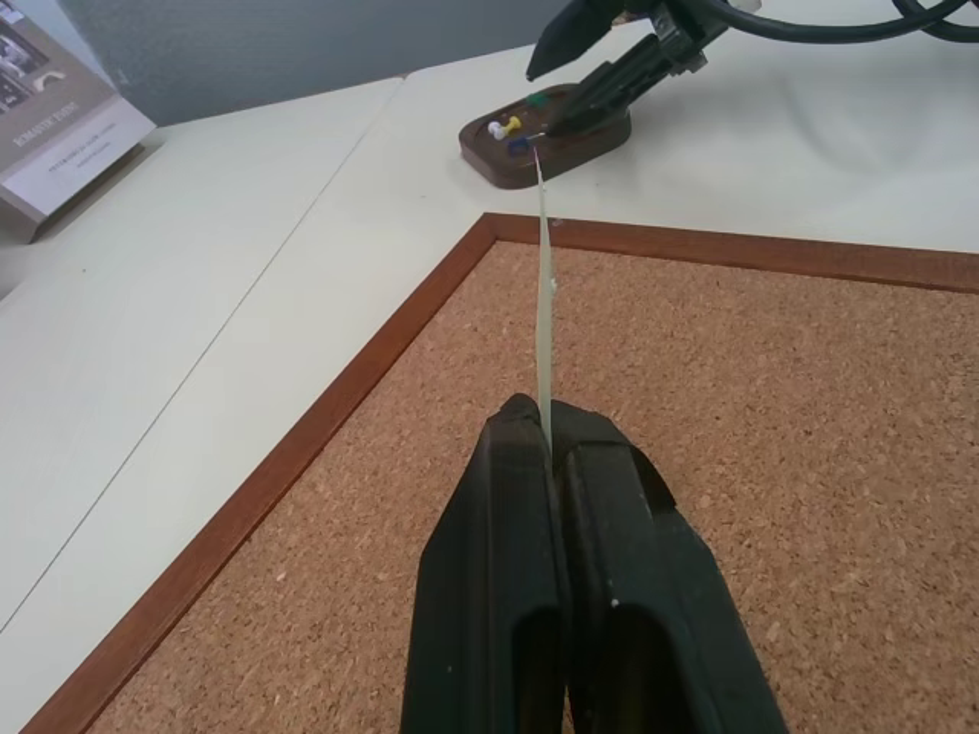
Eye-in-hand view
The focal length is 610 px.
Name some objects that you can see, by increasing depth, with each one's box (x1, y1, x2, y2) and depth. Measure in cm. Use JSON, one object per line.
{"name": "cork board", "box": [92, 242, 979, 734], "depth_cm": 16.5}
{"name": "brown wooden tray", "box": [459, 84, 632, 190], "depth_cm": 33.9}
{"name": "push pin", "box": [508, 132, 546, 156], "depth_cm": 34.2}
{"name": "book", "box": [0, 0, 154, 235], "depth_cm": 50.8}

